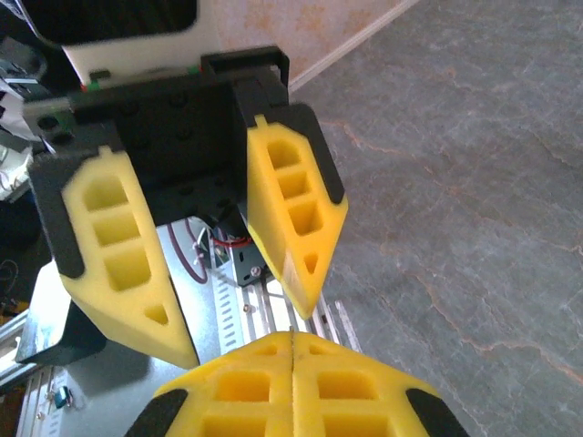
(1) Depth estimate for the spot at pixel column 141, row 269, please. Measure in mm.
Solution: 99mm
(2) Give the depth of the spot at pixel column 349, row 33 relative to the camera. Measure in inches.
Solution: 26.6in
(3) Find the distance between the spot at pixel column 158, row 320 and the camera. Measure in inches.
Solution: 3.8in
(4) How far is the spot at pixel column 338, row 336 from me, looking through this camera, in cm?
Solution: 39.1cm
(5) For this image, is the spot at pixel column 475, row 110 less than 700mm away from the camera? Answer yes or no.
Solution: Yes
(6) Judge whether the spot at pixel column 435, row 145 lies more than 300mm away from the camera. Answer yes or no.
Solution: Yes
